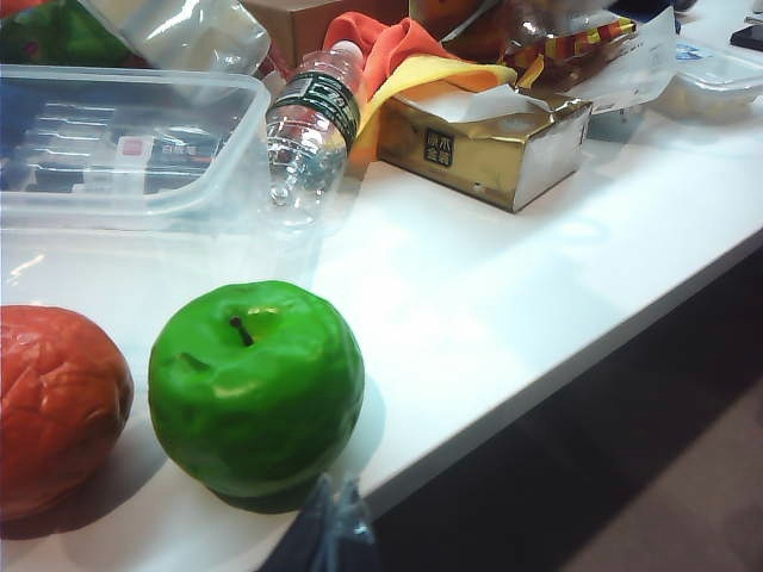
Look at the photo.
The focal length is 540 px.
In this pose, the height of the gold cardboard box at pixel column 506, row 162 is 0.057 metres.
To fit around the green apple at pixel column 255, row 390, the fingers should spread 0.075 metres.
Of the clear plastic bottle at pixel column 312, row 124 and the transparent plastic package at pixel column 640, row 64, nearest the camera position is the clear plastic bottle.
